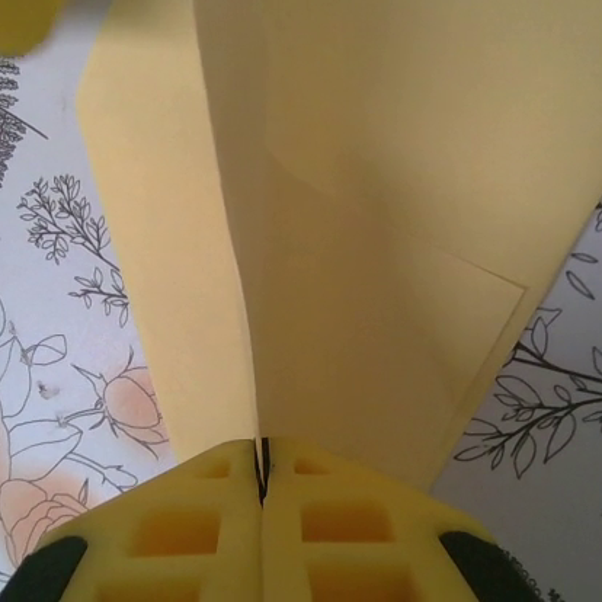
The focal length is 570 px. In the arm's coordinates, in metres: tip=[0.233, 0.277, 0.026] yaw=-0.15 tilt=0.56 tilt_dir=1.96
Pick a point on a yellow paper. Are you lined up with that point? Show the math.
Yellow paper: at (422, 89)
Going straight down, the gripper lands at: (282, 445)
Error right in the picture ≈ 0.026 m
Error up in the picture ≈ 0.063 m
Picture right, in the arm's axes = (cos(yaw), sin(yaw)) = (cos(-0.15), sin(-0.15)) = (0.989, -0.149)
Picture up, in the arm's axes = (-sin(yaw), cos(yaw)) = (0.149, 0.989)
Move = error right × picture right + error up × picture up = 0.026 × (0.989, -0.149) + 0.063 × (0.149, 0.989) = (0.035, 0.058) m
Goal = tip + move = (0.233, 0.277) + (0.035, 0.058) = (0.268, 0.335) m
Length of the move = √(0.035² + 0.058²) = 0.068 m
Lined up (within 0.02 m)? 0.068 ≥ 0.02, so no
